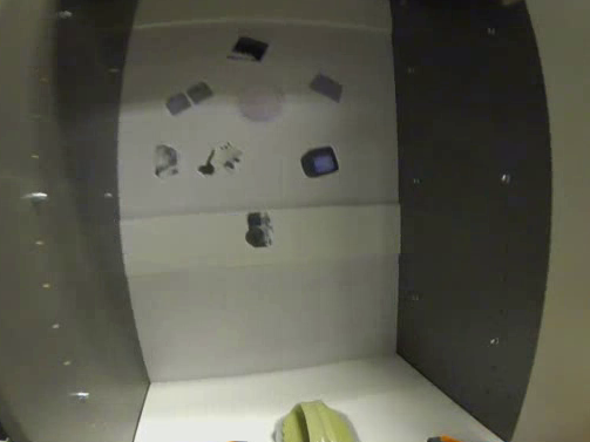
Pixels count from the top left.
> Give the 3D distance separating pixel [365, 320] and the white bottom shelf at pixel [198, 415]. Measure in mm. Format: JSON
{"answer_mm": 268}
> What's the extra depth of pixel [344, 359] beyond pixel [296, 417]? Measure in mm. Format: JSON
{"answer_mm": 187}
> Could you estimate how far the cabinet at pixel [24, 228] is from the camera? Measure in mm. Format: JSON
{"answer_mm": 193}
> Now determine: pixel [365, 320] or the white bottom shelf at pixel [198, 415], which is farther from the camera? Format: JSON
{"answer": "pixel [365, 320]"}
